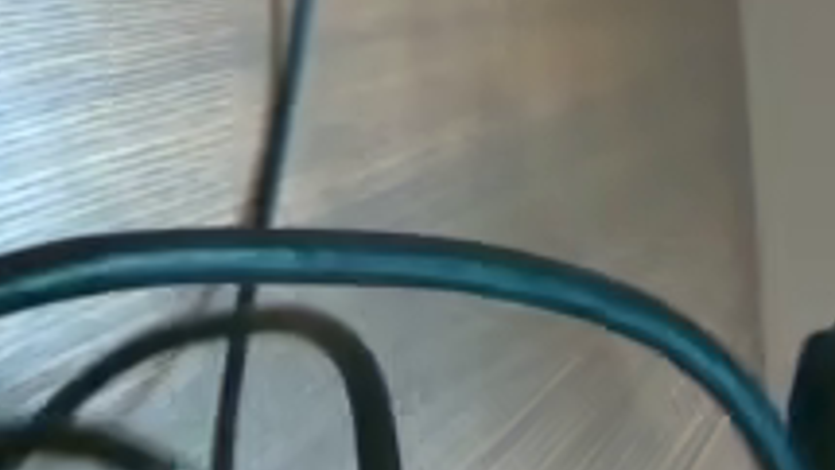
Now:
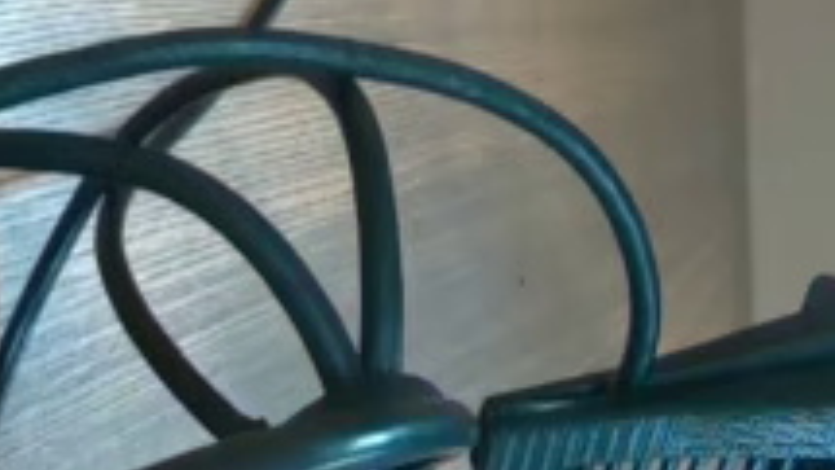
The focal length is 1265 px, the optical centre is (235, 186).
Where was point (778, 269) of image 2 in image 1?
[782, 242]
